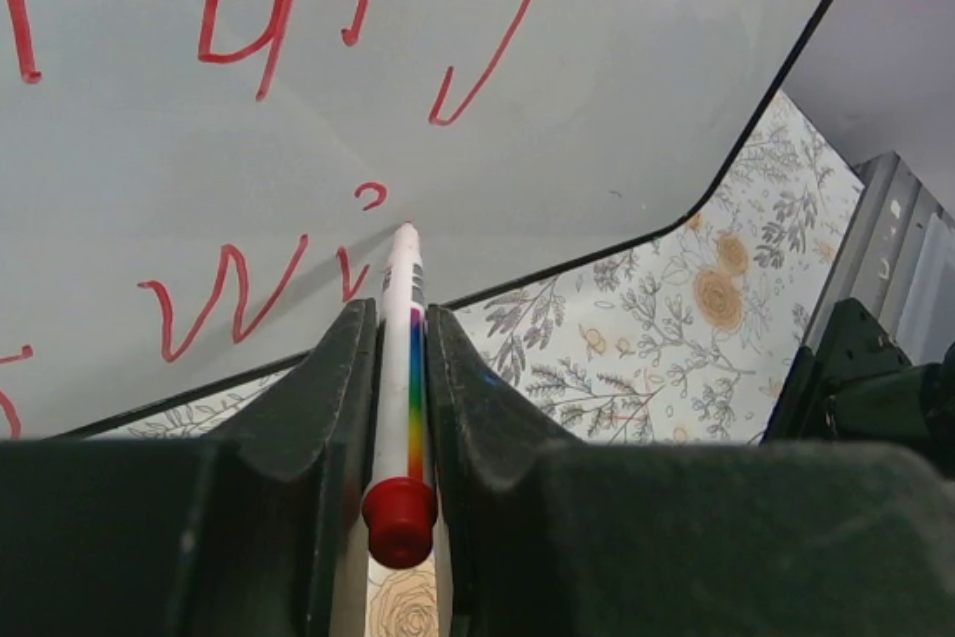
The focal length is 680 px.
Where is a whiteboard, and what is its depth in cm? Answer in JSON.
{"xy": [166, 40], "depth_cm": 13.5}
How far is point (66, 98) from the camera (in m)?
0.13
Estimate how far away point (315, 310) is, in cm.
23.0
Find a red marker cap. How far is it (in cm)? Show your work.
Location: (400, 509)
Endpoints: (399, 477), (399, 568)
Apparent size = 568 - 477 = 91 px
True size ~ 1.1 cm
Distance = focal length * true size / apparent size = 680 * 1.1 / 91 = 8.2 cm
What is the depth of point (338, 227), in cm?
20.3
